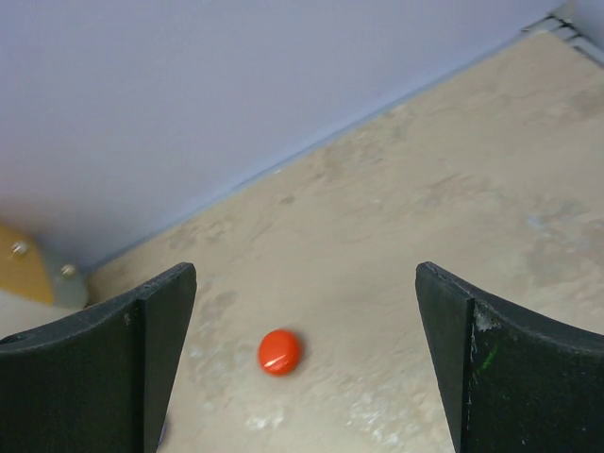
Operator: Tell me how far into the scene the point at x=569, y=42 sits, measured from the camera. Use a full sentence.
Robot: The point at x=569, y=42 is at a depth of 44.7 cm.
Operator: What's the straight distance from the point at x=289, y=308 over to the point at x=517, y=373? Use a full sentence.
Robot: The 3D distance between the point at x=289, y=308 and the point at x=517, y=373 comes to 37.3 cm.
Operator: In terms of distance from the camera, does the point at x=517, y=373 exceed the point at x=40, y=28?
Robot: Nope
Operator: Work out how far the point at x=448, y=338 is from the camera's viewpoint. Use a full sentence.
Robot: The distance from the camera to the point at x=448, y=338 is 11.6 cm.
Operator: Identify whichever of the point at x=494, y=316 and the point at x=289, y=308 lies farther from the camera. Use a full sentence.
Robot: Of the point at x=494, y=316 and the point at x=289, y=308, the one farther from the camera is the point at x=289, y=308.
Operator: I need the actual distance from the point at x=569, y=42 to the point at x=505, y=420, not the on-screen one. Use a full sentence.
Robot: Measured in 3D, the distance from the point at x=569, y=42 to the point at x=505, y=420 is 53.1 cm.
